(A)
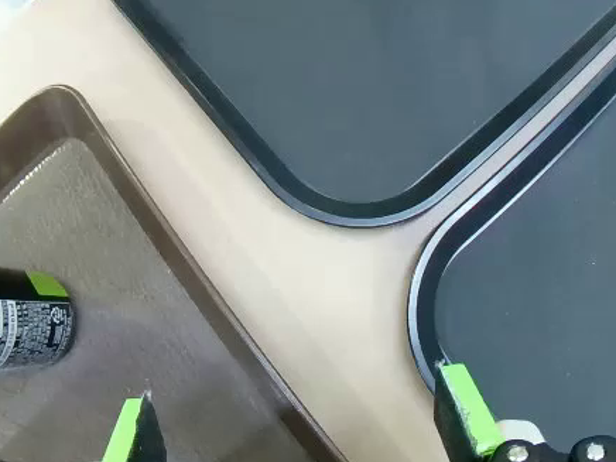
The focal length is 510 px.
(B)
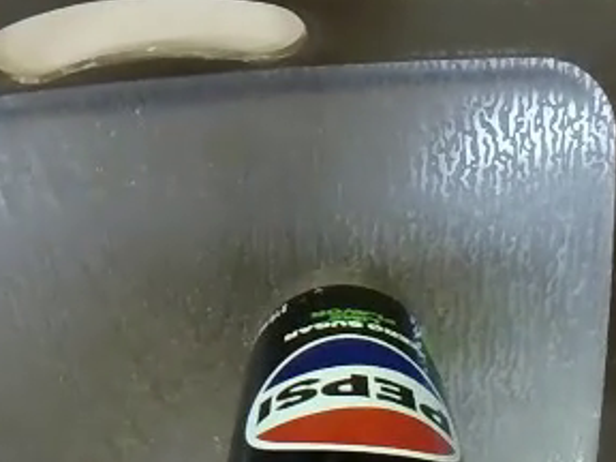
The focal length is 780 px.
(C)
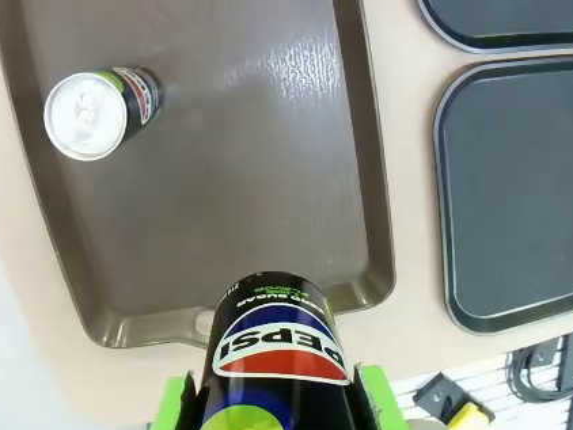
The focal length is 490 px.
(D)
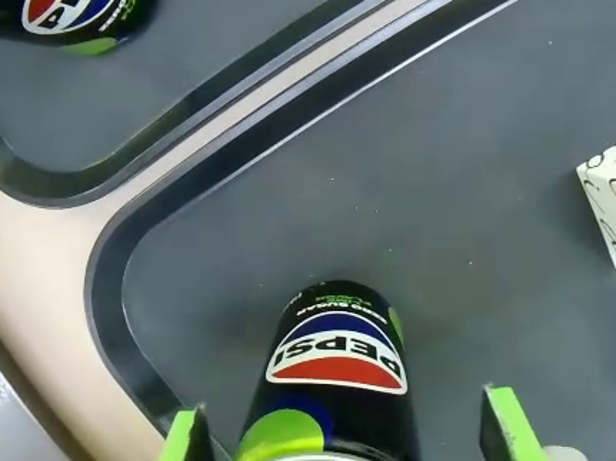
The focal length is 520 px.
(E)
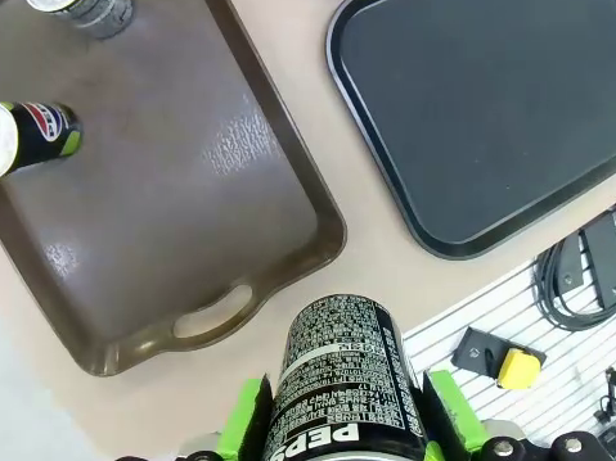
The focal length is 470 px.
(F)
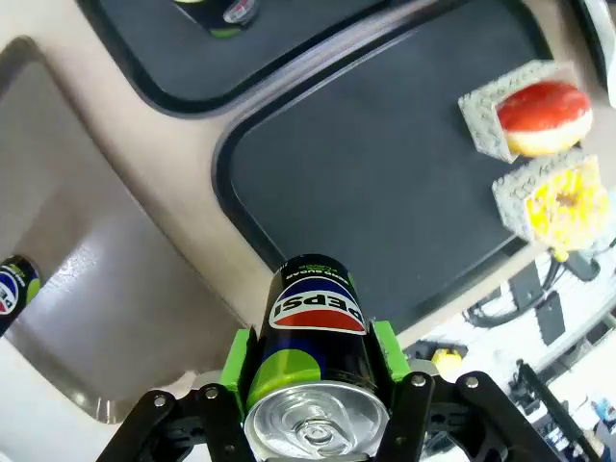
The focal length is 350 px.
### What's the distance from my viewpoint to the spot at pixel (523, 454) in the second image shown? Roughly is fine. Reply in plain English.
About 23cm from the camera.

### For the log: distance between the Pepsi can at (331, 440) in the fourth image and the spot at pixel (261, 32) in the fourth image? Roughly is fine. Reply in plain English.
It's about 15cm.

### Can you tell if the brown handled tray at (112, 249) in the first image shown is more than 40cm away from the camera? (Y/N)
N

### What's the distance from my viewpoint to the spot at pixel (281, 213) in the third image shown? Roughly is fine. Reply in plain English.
42cm or so.

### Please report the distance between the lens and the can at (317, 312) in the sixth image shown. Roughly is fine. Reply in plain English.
Approximately 14cm.

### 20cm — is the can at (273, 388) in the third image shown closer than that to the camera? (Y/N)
Y

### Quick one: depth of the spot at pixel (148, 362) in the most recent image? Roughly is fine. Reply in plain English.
About 35cm from the camera.

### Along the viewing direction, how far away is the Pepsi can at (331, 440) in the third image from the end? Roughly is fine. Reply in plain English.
Estimated at 10cm.

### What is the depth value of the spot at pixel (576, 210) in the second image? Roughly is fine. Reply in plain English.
Roughly 21cm.

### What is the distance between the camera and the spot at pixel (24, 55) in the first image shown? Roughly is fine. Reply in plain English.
Somewhere near 28cm.

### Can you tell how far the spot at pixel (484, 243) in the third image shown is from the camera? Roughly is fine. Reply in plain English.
Its depth is about 44cm.

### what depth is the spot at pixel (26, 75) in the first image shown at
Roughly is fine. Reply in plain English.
I'd estimate 28cm.

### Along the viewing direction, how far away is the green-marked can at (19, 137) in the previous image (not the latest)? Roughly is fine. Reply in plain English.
Its depth is about 26cm.

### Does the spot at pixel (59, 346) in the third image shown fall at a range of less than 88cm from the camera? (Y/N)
Y

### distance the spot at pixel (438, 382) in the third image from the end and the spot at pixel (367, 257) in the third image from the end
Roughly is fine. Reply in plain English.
Roughly 7cm.

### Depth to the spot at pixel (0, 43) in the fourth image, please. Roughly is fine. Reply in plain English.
Its depth is about 20cm.

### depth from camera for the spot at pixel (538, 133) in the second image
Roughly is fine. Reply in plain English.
Approximately 20cm.

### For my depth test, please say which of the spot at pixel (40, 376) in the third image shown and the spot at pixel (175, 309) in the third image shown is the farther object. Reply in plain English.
The spot at pixel (40, 376) in the third image shown lies farther out.

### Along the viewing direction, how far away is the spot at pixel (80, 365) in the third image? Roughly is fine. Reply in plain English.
That's 46cm.

